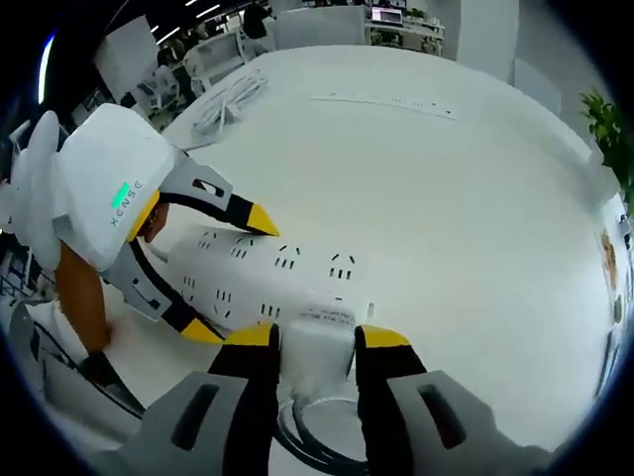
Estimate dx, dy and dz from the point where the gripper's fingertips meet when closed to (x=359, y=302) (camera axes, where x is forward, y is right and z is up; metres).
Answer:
(0.018, 0.020, 0.008)

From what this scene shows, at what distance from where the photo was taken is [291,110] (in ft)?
1.076

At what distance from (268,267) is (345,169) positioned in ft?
0.485

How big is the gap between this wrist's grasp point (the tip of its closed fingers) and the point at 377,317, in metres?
0.052

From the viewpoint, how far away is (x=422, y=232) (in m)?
0.188

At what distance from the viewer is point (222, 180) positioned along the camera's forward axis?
14.2 cm

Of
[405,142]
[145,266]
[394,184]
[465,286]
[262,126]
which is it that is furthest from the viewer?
[262,126]

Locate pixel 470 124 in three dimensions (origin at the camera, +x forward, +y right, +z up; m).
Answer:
(0.261, 0.279, 0.204)

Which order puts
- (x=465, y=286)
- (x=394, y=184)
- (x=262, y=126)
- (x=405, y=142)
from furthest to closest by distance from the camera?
(x=262, y=126) > (x=405, y=142) > (x=394, y=184) > (x=465, y=286)

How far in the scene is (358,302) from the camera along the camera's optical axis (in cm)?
14.5

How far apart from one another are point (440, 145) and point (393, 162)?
0.091m

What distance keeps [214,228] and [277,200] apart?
77 mm

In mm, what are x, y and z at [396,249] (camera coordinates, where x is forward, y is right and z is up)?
(184, 75, -11)

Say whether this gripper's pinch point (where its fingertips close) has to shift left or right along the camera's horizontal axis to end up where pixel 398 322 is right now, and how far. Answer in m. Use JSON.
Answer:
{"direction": "right", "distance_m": 0.058}

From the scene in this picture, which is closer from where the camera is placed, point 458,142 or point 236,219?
point 236,219

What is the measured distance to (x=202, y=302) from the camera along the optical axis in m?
0.164

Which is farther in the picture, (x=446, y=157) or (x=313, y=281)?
(x=446, y=157)

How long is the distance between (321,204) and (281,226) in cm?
4.7

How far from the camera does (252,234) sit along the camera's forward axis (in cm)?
18.5

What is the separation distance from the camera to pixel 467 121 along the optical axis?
0.265 m

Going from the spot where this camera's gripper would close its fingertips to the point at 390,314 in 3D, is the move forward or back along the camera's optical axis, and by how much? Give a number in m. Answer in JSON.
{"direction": "forward", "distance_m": 0.031}

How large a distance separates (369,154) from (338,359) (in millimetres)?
235

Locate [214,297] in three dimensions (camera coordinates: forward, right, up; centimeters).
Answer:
(16.3, -8.8, -5.2)

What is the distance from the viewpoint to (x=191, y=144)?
341 mm

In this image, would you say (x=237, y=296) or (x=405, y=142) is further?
(x=405, y=142)

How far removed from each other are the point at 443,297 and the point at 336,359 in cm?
12.6

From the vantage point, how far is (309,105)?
0.327 m
